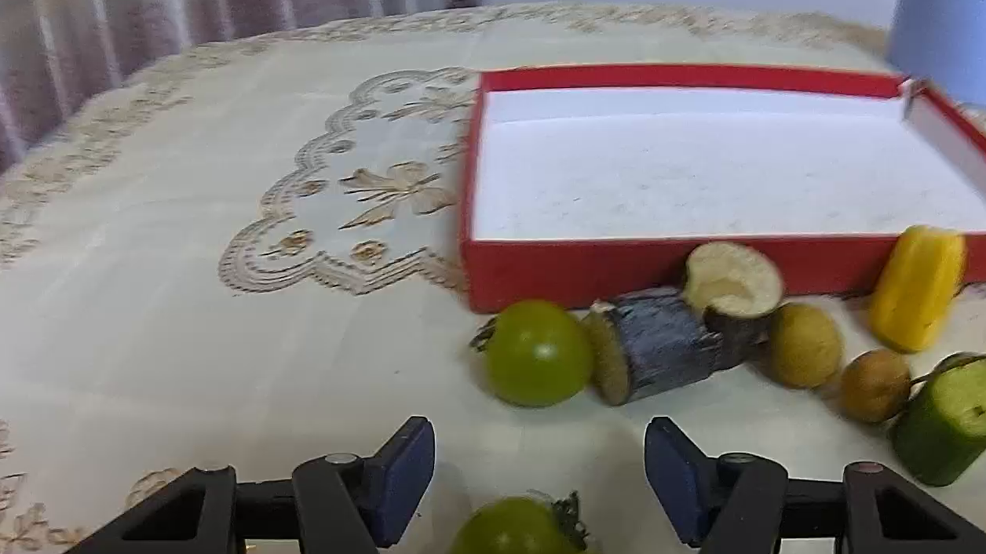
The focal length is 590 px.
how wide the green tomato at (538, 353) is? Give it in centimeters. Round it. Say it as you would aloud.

Three centimetres

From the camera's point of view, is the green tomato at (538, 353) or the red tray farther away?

The red tray

